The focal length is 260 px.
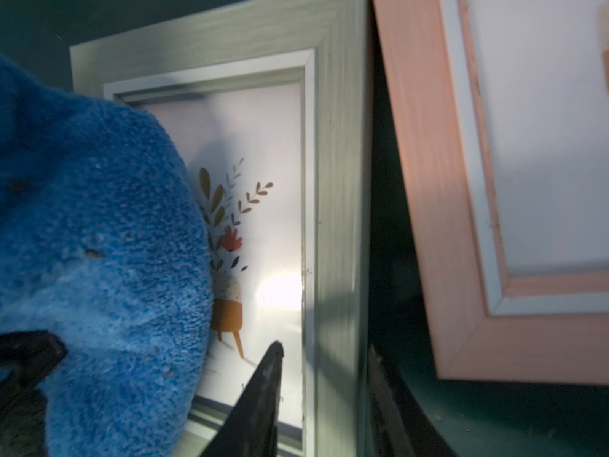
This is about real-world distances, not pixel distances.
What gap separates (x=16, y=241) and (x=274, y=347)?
0.080m

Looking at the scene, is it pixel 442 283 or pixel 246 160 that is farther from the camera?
pixel 246 160

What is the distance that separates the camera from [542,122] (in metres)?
0.074

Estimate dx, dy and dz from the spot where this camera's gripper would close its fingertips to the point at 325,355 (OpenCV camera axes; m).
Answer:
(0.003, -0.002, 0.004)

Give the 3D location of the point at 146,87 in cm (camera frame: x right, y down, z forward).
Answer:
(-7.3, -6.1, 12.1)

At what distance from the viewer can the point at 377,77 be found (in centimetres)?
9.3

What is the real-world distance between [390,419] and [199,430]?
0.107m

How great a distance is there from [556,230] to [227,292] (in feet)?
0.426

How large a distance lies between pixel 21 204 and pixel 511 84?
0.499ft

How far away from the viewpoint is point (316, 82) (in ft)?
0.298

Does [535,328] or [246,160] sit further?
[246,160]

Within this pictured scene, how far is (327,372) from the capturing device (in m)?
0.101

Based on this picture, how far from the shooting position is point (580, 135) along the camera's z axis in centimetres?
7.1

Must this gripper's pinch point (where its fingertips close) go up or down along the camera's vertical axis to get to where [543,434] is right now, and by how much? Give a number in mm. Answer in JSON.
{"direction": "down", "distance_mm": 21}

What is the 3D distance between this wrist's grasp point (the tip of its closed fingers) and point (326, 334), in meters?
0.011

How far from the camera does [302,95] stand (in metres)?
0.098

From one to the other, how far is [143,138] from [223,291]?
70 mm

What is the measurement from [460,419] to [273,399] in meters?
0.077

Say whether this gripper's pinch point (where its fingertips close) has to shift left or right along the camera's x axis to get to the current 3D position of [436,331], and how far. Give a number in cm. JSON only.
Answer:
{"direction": "right", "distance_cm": 3.7}

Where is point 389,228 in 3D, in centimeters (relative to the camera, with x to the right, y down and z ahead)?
(3.4, 0.0, 10.0)

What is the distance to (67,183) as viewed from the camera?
8.3cm

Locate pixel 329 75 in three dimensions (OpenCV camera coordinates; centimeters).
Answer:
(0.9, -5.0, 8.9)

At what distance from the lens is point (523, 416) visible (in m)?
0.090

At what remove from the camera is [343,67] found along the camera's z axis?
0.087 metres

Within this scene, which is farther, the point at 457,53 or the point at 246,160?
the point at 246,160
